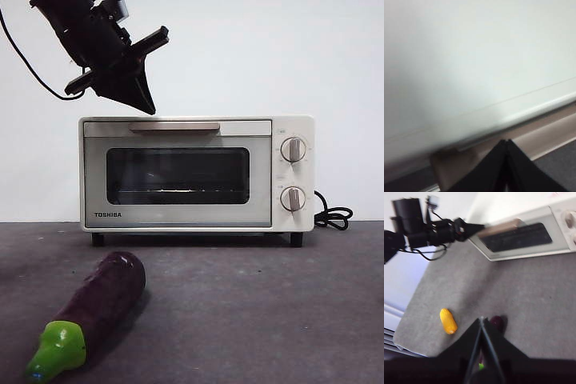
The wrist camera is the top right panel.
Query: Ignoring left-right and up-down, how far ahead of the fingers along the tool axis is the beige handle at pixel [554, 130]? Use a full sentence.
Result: In the pointing direction, the distance still to close between the jaws and the beige handle at pixel [554, 130] is 2.0 in.
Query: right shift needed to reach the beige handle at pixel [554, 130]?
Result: yes
